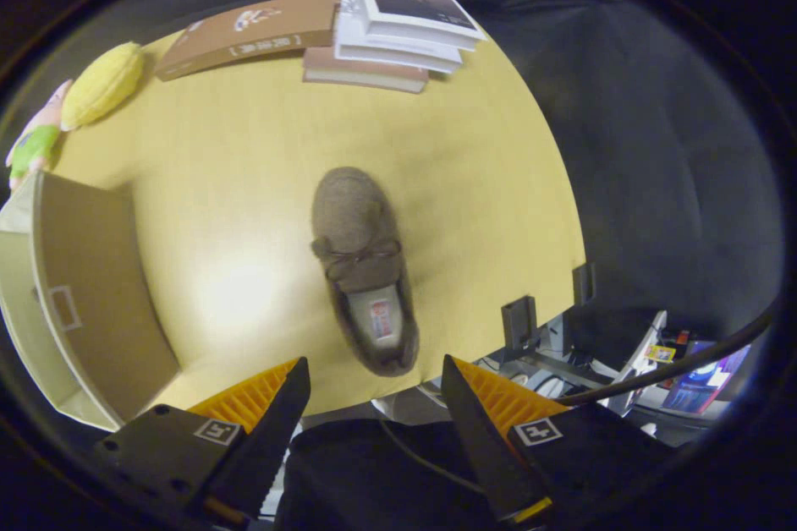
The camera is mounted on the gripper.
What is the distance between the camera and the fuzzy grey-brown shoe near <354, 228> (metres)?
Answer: 0.245 metres.
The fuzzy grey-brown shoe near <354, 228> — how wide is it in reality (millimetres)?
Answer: 71 millimetres.
